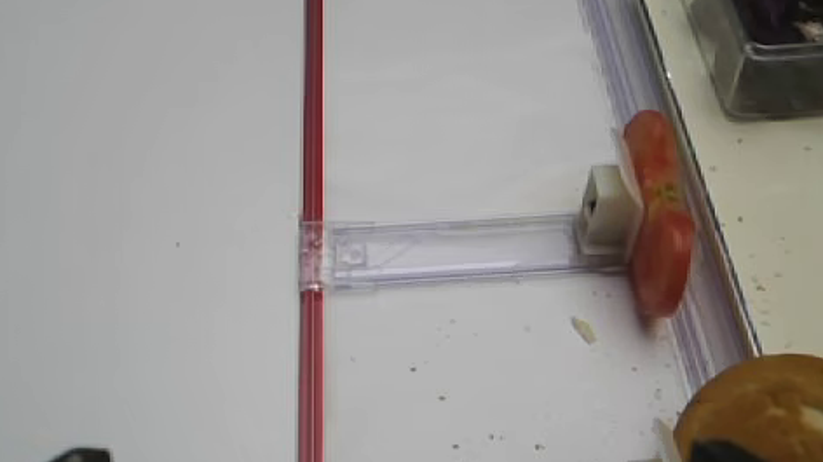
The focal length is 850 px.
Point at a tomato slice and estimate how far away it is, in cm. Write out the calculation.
Pixel: (663, 250)
Endpoints: (653, 318), (666, 211)
Size in the image = sqrt((666 - 653)**2 + (318 - 211)**2) = 108 px
Actual size ~ 4.5 cm
Distance from the camera = focal length * actual size / size in the image = 850 * 4.5 / 108 = 35.4 cm
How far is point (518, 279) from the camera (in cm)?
39.9
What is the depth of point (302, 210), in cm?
42.7
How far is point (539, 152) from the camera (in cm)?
44.2
